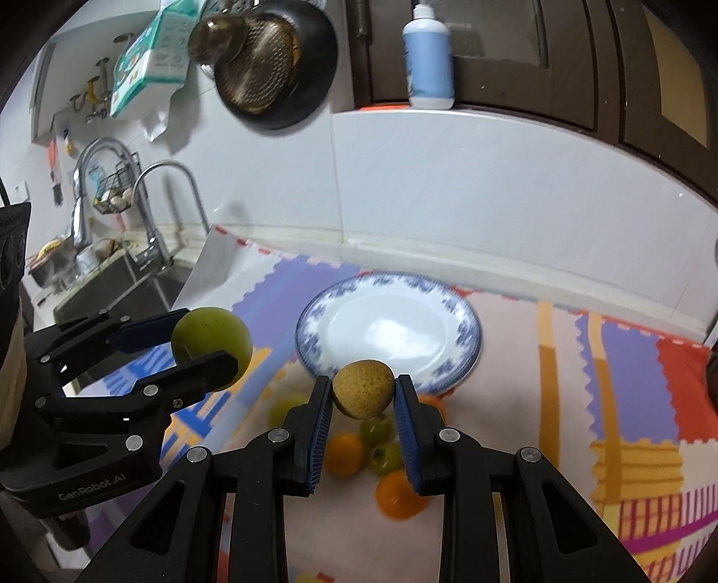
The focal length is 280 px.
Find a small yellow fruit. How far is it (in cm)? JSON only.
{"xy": [362, 385], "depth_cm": 10.6}
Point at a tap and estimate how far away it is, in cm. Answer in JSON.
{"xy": [155, 250], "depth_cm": 53.8}
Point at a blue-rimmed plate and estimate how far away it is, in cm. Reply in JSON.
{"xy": [409, 322], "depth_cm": 33.9}
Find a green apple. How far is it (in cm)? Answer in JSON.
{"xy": [205, 331], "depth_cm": 12.6}
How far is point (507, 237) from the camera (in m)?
0.32
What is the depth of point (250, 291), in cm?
42.4
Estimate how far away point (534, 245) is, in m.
0.31
